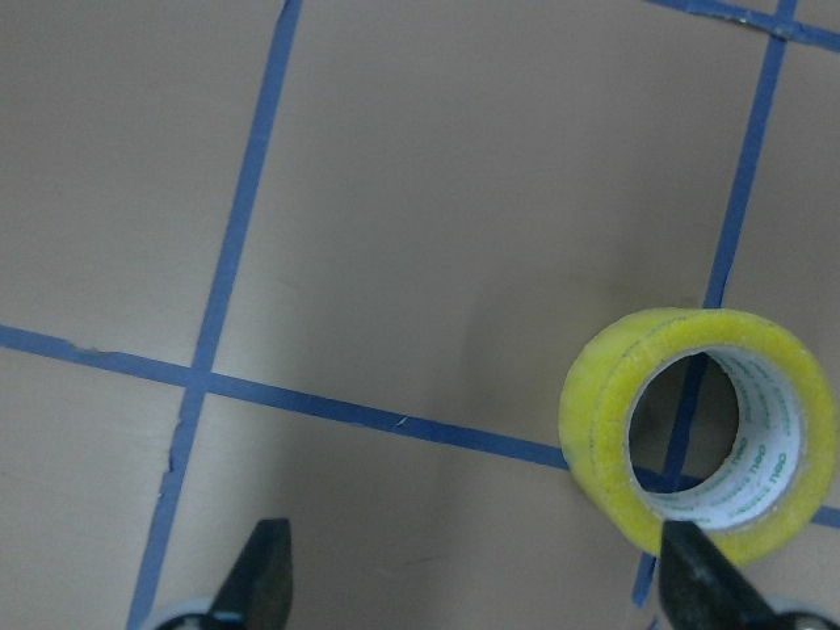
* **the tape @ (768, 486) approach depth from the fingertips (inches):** 4.4
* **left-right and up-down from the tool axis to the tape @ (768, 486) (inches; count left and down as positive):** [-5.7, 1.2]
